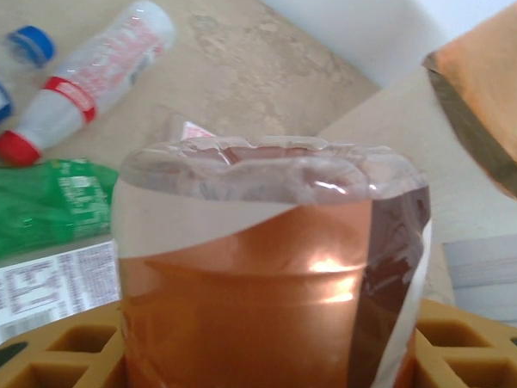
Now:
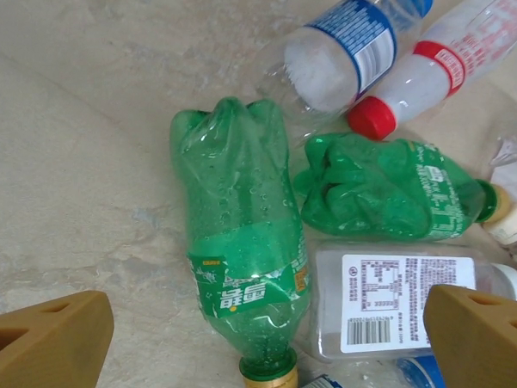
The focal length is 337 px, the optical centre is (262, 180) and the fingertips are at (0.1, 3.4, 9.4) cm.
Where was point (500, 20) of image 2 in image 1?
[107, 55]
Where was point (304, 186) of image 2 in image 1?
out of view
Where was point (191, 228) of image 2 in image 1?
out of view
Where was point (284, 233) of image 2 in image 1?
out of view
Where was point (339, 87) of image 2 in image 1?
out of view
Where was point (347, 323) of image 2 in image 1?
out of view
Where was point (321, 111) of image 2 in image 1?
out of view
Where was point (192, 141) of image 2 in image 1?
out of view
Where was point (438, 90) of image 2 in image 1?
[69, 115]
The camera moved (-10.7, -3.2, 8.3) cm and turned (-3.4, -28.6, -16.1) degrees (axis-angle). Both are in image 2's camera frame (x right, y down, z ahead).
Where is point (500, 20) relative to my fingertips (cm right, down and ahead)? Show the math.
Match in image 1: (107, 55)
Lens distortion: small
Without the rotation = (107, 55) rotated by (3.4, 28.6, 16.1) degrees = (322, 27)
Disparity in x = 322 - 500 = -178 px
Pixels from centre = 322 - 262 = 60 px
Depth = (focal length * move right - pixels from centre * move ahead) / disparity = (337 * (-10.7) - 60 * 8.3) / (-178) = (-3605.9 - 498) / (-178) = -4103.9 / (-178) = 23.1 cm
Right of the camera: about 16.6 cm
Down from the camera: about -11.1 cm
From the fingertips = (right, down, depth) - fingertips = (16.6, -11.1, 23.1) - (0.1, 3.4, 9.4) = (16.5, -14.5, 13.7) cm
Would closing now pinch that exact spot? no
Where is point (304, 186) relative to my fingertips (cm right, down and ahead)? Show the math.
Match in image 1: out of view, so can't triangulate
Depth: about 21.1 cm
Right of the camera = (x - centre x) * depth / focal length = (304 - 262) * 21.1 / 337 = 2.6 cm
Down from the camera = (y - centre y) * depth / focal length = (186 - 180) * 21.1 / 337 = 0.4 cm
From the fingertips = (right, down, depth) - fingertips = (2.6, 0.4, 21.1) - (0.1, 3.4, 9.4) = (2.5, -3.0, 11.7) cm
Would closing now pinch that exact spot? no
